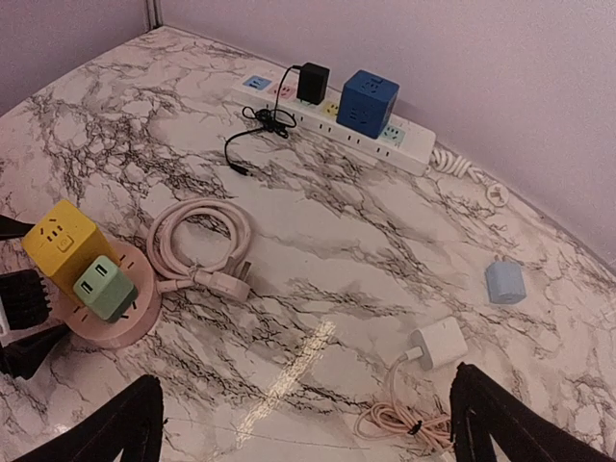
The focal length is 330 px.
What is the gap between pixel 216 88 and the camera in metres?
0.50

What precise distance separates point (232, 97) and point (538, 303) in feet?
1.68

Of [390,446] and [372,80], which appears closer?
[390,446]

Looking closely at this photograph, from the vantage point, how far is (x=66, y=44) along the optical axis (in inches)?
20.86

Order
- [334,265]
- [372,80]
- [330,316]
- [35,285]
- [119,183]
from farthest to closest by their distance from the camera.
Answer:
[372,80] > [119,183] > [334,265] > [330,316] > [35,285]

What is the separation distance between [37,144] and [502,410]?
594mm

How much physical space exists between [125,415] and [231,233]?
0.926ft

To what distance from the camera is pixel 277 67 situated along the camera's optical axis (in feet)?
1.81

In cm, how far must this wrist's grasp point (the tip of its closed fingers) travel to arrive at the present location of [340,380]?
19.9

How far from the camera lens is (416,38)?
1.341 ft

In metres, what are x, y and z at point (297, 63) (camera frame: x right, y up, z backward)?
(-0.004, 0.305, -0.560)

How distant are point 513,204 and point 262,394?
423mm

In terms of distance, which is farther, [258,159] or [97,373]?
[258,159]

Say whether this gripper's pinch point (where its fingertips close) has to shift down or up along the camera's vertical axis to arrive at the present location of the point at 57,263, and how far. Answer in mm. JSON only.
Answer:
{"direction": "up", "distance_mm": 25}

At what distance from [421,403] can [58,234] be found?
1.143ft

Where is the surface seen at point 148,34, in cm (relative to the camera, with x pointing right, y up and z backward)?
(-34.7, 44.5, -61.6)

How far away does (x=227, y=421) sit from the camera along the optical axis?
24.1cm

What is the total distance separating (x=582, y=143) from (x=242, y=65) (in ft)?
1.87

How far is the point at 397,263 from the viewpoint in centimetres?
34.6

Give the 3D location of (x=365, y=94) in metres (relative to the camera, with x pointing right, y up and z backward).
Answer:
(0.078, 0.161, -0.372)

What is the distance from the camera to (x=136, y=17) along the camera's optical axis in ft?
2.12

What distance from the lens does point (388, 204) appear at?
392 mm

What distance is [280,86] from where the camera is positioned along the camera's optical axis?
1.434ft

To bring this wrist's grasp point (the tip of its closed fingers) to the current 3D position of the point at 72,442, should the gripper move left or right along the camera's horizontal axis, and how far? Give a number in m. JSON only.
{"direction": "left", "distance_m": 0.050}

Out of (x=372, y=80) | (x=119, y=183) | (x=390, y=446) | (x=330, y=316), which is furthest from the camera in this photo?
(x=372, y=80)

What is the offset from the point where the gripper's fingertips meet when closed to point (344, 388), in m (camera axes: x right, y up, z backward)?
(0.037, -0.088, -0.174)

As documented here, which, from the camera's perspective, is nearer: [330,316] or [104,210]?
[330,316]
